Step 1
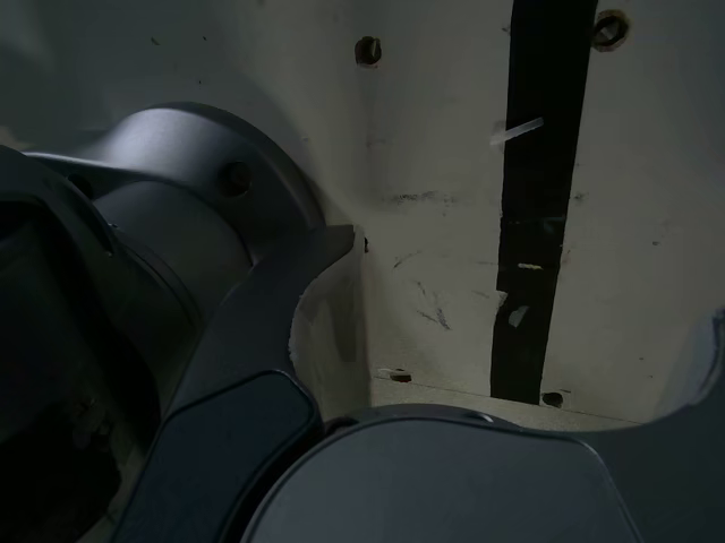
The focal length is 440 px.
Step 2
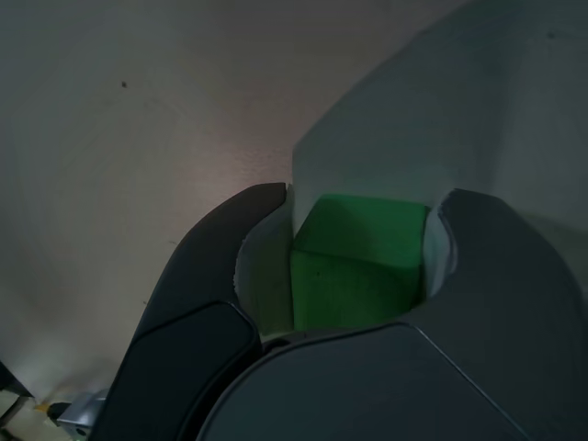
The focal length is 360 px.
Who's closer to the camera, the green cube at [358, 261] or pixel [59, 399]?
The green cube at [358, 261]

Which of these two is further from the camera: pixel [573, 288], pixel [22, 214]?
Pixel [22, 214]

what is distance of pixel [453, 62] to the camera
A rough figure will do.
Roughly 4 inches

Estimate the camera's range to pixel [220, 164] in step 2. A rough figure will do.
Roughly 6 inches

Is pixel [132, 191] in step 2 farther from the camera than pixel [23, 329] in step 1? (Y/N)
Y

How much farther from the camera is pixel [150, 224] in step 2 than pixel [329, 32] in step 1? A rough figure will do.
2 inches

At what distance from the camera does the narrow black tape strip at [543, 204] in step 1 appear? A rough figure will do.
Roughly 6 inches

